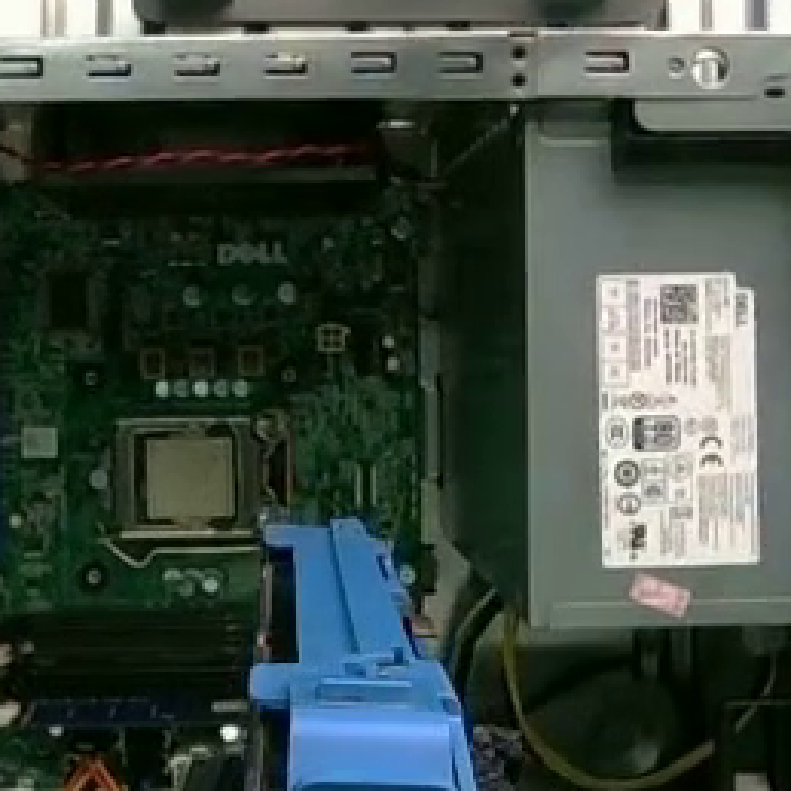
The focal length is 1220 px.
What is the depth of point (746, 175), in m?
0.32
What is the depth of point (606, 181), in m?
0.32
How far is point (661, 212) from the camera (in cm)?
32.0
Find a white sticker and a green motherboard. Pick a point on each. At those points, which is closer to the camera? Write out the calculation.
White sticker: pixel (676, 334), depth ~ 32.0 cm
Green motherboard: pixel (56, 395), depth ~ 45.6 cm
Compare the depths: 32.0 < 45.6
Answer: white sticker
